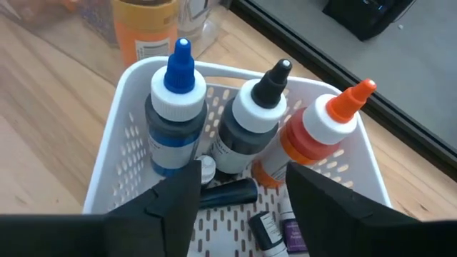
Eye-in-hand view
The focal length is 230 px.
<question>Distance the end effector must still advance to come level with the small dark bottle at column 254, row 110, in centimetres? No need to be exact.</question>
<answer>I'd say 2 cm.</answer>
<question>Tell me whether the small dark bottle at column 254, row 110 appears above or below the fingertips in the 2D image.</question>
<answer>In the 2D image, the small dark bottle at column 254, row 110 is above the fingertips.</answer>
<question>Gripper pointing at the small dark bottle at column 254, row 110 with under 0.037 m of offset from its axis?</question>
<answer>yes</answer>
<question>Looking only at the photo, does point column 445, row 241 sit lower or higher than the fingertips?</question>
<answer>In the photo, point column 445, row 241 appears lower than the fingertips.</answer>
